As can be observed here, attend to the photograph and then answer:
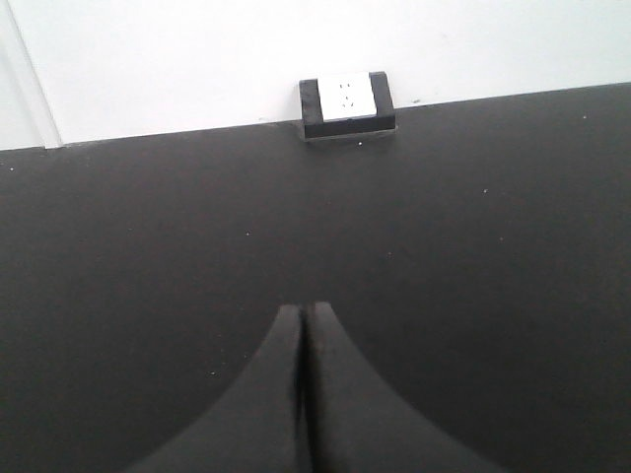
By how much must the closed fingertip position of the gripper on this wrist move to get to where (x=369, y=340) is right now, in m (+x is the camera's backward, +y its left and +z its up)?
(-0.284, -0.054, -0.074)

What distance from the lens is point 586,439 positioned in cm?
31.6

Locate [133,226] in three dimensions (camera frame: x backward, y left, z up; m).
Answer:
(-0.593, 0.208, -0.013)

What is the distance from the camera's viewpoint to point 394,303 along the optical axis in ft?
1.44

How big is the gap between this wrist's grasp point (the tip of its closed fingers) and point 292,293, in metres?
0.34

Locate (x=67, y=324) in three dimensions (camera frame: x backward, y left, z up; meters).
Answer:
(-0.452, 0.218, -0.101)

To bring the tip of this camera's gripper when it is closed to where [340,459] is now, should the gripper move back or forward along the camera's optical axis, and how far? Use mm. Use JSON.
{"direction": "back", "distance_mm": 61}

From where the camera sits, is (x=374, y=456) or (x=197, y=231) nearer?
(x=374, y=456)

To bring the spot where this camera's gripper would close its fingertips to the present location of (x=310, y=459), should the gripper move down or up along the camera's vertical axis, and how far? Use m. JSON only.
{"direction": "down", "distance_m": 0.130}

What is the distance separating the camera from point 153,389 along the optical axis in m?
0.38

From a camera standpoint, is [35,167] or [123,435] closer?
[123,435]

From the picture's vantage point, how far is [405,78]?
817 mm

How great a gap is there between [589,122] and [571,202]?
0.24 m

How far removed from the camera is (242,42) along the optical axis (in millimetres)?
771

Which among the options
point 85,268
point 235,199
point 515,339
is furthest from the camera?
point 235,199

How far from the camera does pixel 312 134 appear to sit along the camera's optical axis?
0.77 m

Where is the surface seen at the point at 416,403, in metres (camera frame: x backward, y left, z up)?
(-0.350, -0.081, -0.135)

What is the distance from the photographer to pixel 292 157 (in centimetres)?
71.9

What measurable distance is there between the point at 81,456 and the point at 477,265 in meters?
0.37

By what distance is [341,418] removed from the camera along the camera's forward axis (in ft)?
0.23

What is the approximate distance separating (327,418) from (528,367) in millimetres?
349

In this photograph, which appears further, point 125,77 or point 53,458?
point 125,77

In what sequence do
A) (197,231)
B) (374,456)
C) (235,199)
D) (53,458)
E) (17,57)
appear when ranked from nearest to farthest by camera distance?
(374,456)
(53,458)
(197,231)
(235,199)
(17,57)

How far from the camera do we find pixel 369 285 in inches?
18.19

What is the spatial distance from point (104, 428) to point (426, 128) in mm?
601

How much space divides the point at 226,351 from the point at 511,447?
22.3cm

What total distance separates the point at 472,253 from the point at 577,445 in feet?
0.68
